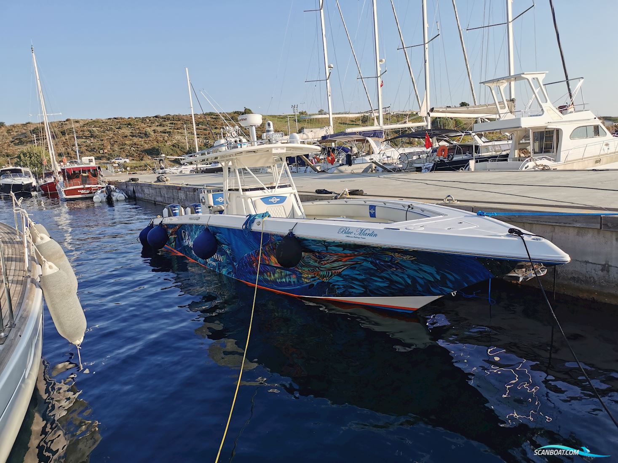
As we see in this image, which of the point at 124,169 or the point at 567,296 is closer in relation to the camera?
the point at 567,296

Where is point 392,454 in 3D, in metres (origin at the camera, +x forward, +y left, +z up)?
(3.51, -0.70, -1.86)

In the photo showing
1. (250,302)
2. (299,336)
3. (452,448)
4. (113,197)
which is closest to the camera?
(452,448)

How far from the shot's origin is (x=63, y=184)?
29969 mm

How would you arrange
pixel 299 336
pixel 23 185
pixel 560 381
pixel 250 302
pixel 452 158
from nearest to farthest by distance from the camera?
pixel 560 381, pixel 299 336, pixel 250 302, pixel 452 158, pixel 23 185

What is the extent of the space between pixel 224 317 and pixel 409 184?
827 cm

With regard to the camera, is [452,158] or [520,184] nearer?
[520,184]

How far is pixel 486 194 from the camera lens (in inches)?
364

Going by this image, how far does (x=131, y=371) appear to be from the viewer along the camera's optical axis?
515cm

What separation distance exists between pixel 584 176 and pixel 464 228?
8096mm

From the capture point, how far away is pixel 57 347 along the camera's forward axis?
593 cm

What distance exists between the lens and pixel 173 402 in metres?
4.42

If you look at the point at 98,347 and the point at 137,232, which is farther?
the point at 137,232

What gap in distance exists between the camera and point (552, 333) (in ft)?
17.8

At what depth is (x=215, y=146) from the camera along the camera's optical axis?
859 cm

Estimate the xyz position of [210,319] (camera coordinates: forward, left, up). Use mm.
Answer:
(6805, 1601, -1420)

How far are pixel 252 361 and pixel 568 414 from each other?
11.1 feet

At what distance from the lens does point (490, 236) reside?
477cm

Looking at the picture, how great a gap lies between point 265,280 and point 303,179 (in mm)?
12266

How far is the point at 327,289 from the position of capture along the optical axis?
6.37 metres

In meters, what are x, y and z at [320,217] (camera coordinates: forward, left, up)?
(8.95, -0.24, 0.29)

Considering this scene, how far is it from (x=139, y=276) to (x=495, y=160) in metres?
14.9

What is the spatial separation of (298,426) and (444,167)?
54.0 ft
